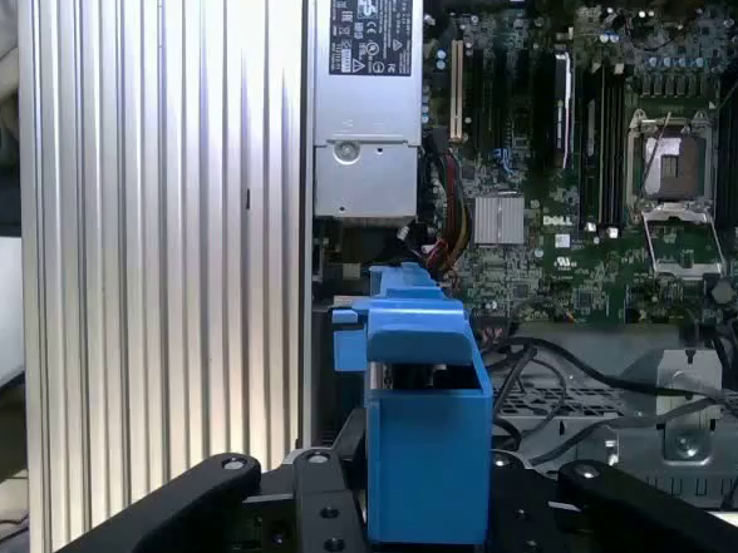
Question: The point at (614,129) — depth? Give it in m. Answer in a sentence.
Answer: The range from the camera to the point at (614,129) is 0.441 m.

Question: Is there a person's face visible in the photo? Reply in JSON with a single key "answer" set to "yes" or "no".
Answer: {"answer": "no"}

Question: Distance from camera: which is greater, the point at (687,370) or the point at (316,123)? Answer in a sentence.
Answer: Of the point at (687,370) and the point at (316,123), the one sitting further away is the point at (687,370).

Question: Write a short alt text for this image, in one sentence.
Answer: A bright blue part at a black gripper, seen above an open computer chassis with a green circuit board beside a ridged silver metal surface.

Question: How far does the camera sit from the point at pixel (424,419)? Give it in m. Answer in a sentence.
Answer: In camera coordinates, the point at pixel (424,419) has a depth of 0.099 m.

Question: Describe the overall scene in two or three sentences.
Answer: The camera looks past a black gripper and a blue part toward the inside of an open computer. A ridged silver metal surface fills much of the left side, while a metal power supply and a green circuit board with slots and a processor socket are at the upper middle and right. Black cables run across a grey metal area at the lower right.

